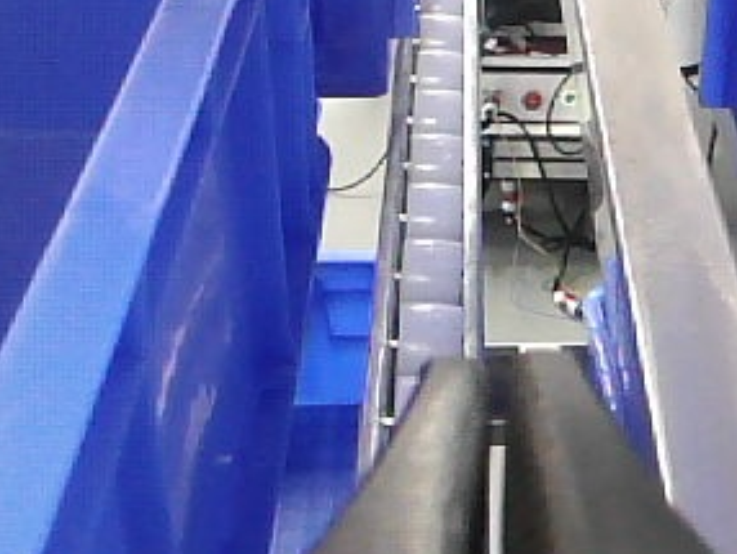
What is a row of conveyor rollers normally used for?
It is used to move boxes or other goods along a path.

Depth check: is the spot at 194,27 in front of the spot at 635,439 from the camera's point of view? Reply YES or NO.
YES.

Estimate the extra distance from the camera to the spot at 3,542 compared with the spot at 336,537. I need it in cm. Leave out the unit.
7.7

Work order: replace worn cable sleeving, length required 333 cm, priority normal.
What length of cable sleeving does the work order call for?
333 cm

What distance separates the roller track at pixel 444,24 from the camera? I need it in cm. Leave out the unit.
63.1

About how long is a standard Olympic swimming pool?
A standard Olympic swimming pool is 50 metres long.

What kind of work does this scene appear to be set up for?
Handling or sorting goods

Determine whether the spot at 256,550 or the spot at 452,410 is closer to the camera.
spot at 452,410

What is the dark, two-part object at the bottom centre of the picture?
The gripper's fingers

